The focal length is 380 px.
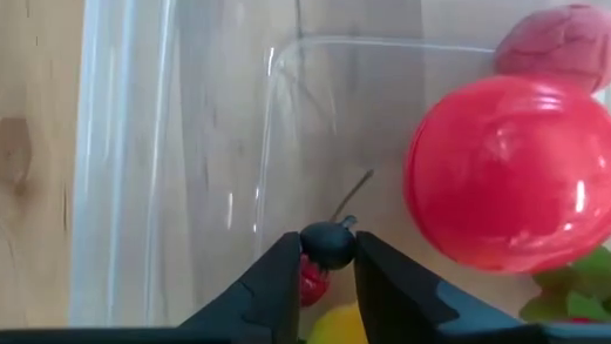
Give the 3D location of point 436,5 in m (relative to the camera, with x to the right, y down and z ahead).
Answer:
(0.045, -0.057, 0.133)

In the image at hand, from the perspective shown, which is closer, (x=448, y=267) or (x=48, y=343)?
(x=48, y=343)

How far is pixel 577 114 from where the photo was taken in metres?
0.09

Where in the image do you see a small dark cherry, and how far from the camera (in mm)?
(325, 244), 100 mm

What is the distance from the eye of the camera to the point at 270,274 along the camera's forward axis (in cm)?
7.7

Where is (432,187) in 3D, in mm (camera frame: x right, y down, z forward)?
(33, 4, 100)

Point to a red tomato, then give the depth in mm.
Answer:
(520, 191), 88 mm

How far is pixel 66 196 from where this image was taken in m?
0.14

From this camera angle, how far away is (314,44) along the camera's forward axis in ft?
0.44

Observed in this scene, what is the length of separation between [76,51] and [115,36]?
16 millimetres

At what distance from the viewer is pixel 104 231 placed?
138 mm

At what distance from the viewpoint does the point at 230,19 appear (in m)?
0.14

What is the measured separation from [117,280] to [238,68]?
0.294 ft

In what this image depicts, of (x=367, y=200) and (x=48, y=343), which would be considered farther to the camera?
(x=367, y=200)

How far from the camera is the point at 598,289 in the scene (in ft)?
0.36

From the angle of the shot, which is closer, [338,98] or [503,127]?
[503,127]

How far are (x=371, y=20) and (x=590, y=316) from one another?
112 mm

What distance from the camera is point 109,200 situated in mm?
138

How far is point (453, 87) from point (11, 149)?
0.16 m
